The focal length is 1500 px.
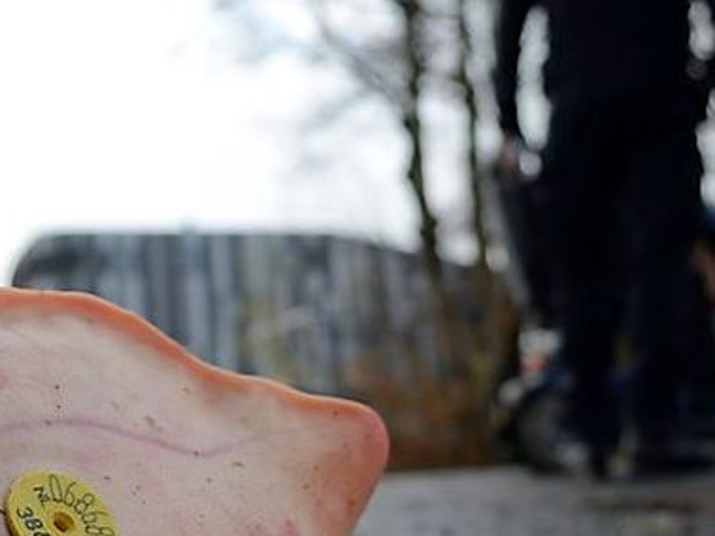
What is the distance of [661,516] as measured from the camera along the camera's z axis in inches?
137

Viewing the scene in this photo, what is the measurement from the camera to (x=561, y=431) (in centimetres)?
756

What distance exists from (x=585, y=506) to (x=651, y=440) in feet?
3.40

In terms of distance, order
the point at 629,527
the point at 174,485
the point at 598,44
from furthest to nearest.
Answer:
the point at 598,44, the point at 629,527, the point at 174,485

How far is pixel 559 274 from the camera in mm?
5225

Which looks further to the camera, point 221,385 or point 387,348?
point 387,348

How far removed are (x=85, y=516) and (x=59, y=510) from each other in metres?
0.02

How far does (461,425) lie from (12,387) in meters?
12.9

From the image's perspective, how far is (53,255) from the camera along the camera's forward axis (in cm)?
174

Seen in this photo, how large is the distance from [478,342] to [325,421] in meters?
13.8

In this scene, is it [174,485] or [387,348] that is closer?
[174,485]

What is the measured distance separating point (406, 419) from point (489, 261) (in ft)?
12.3

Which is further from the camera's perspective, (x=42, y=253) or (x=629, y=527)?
(x=629, y=527)

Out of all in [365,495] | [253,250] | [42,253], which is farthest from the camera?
[253,250]

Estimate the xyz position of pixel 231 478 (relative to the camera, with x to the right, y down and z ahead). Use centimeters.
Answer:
(-8, 14, 97)

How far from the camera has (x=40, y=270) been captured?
151 centimetres

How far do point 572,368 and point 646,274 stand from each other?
1.97ft

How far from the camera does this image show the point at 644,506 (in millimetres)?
3723

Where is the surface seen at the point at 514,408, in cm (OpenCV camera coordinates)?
(83, 74, 791)

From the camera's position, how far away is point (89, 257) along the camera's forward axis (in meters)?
2.06

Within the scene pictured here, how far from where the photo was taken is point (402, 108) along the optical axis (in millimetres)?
16756

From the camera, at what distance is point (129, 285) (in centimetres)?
313

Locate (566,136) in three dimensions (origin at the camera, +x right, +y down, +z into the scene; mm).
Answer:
(682, -426, 4854)
